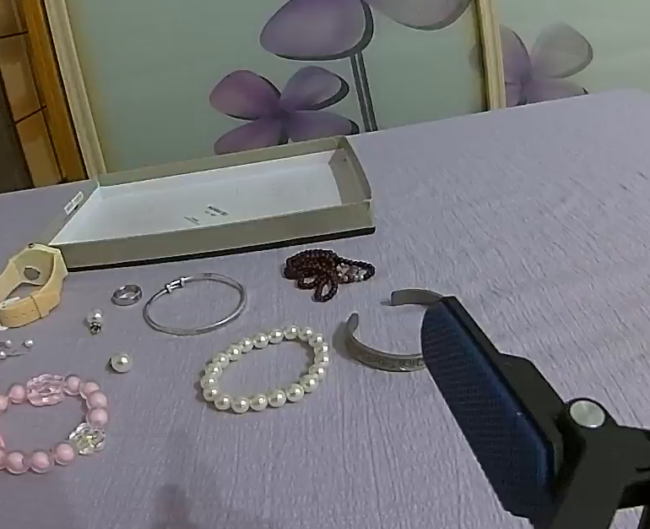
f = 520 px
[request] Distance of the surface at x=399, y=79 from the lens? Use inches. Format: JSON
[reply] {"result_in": 37.6}
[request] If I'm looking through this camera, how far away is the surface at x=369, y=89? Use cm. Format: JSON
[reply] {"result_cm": 95.9}
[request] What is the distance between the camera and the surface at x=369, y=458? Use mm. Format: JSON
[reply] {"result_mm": 227}
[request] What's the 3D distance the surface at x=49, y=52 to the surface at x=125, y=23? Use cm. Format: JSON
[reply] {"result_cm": 16.2}
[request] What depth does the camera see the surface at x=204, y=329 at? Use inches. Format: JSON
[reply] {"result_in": 12.8}
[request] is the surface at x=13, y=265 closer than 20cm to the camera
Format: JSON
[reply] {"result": false}
